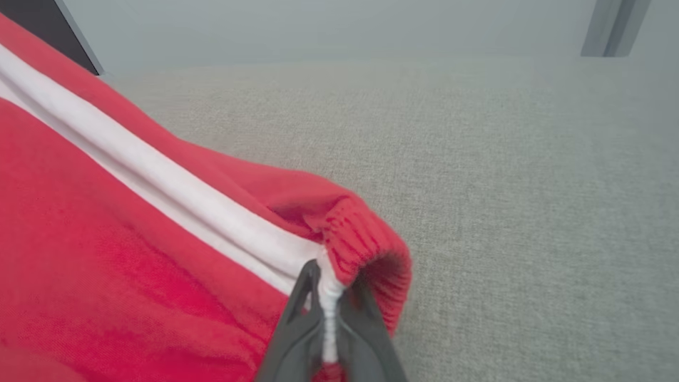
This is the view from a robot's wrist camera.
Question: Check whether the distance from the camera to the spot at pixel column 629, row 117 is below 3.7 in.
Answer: Nope.

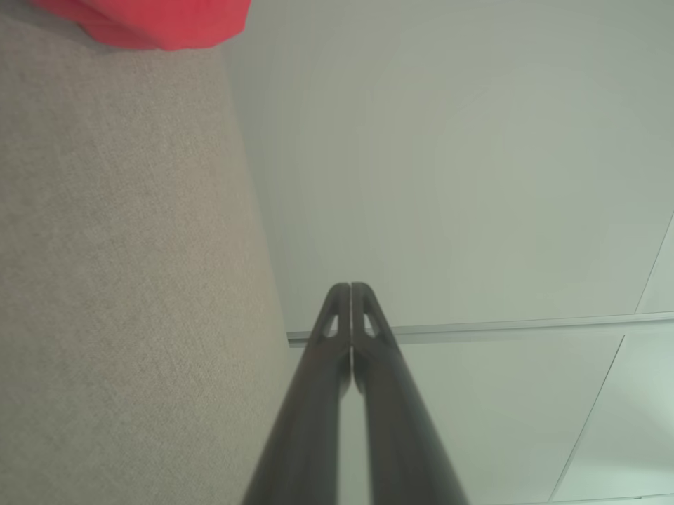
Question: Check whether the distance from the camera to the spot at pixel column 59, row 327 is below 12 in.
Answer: Yep.

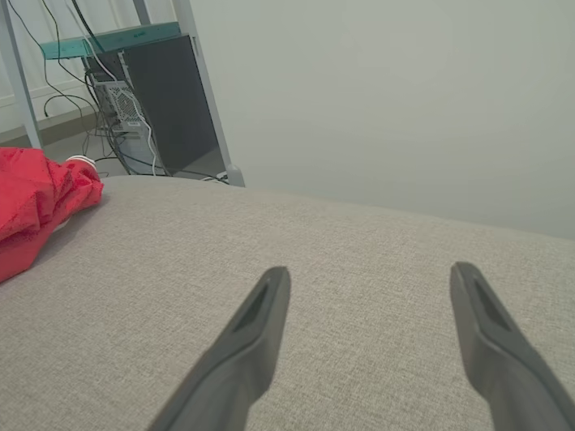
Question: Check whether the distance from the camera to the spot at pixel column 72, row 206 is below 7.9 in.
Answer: Nope.

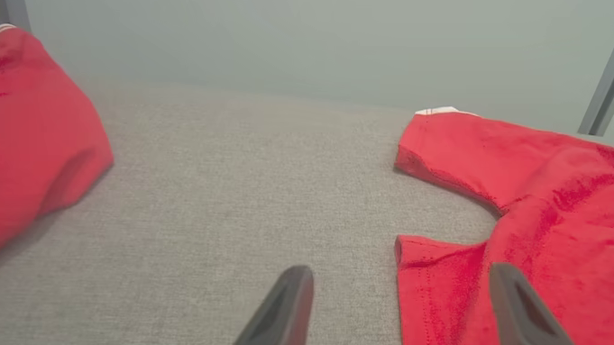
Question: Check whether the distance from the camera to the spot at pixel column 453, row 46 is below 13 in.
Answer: Nope.

